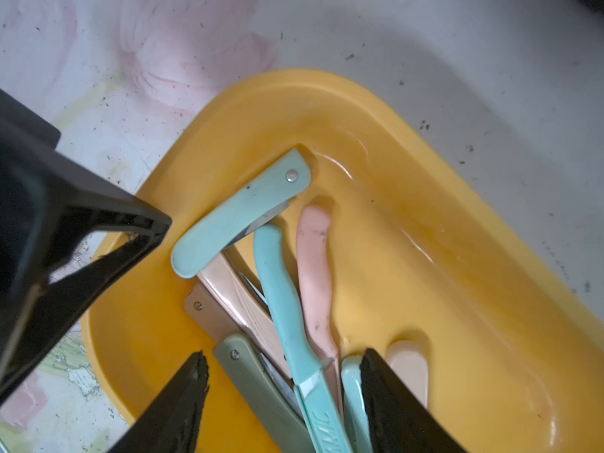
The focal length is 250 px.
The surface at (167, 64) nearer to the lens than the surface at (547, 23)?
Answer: nope
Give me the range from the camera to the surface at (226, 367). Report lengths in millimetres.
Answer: 149 millimeters
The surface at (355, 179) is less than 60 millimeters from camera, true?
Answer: nope
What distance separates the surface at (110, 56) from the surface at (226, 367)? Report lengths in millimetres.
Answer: 202 millimeters
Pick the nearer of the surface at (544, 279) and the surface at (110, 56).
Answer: the surface at (544, 279)
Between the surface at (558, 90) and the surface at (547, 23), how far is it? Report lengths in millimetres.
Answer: 30 millimeters
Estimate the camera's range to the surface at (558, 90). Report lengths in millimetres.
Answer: 134 millimeters
